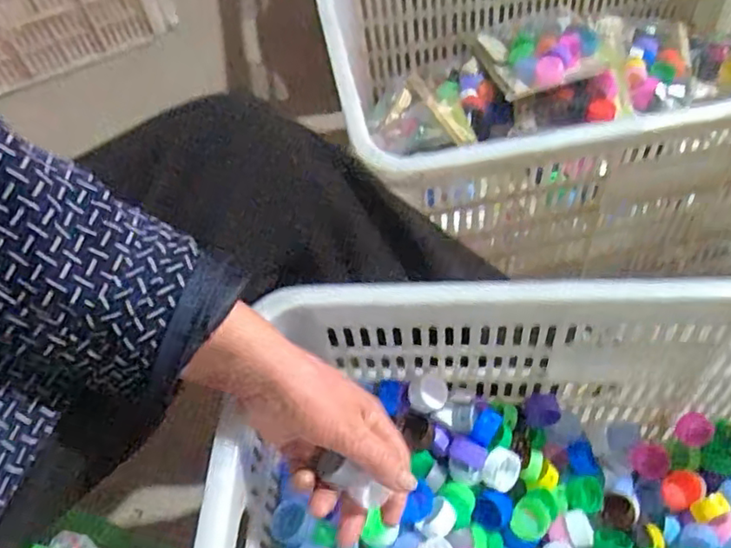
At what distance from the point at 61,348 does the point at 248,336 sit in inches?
3.81

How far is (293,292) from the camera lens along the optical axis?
1.538 ft

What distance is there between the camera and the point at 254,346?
0.38 m

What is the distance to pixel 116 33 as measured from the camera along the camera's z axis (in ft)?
3.76

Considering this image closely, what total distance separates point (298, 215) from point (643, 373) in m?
0.32

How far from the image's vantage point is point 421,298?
1.506ft

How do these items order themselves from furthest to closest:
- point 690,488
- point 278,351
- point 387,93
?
point 387,93 → point 690,488 → point 278,351

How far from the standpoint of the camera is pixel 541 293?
1.487 feet

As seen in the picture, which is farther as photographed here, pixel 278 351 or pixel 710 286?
pixel 710 286

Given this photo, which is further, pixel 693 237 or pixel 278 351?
pixel 693 237

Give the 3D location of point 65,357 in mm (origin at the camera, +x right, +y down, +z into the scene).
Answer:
(-159, 46, 353)

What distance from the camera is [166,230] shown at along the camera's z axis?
0.38 m

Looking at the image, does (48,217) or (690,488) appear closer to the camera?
(48,217)

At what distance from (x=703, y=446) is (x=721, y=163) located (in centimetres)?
27.8

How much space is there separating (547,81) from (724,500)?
1.629 ft

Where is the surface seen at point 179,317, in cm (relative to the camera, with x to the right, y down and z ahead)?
(-10.0, 2.5, 35.4)

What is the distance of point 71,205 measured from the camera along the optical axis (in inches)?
13.69

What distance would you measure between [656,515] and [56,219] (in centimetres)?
53.9

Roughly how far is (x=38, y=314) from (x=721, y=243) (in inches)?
27.49

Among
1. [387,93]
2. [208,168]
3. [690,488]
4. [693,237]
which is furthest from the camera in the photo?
[387,93]

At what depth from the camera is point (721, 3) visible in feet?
3.02

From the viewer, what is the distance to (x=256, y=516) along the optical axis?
443 mm

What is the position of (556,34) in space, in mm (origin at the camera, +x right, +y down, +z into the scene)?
(227, -282, 759)
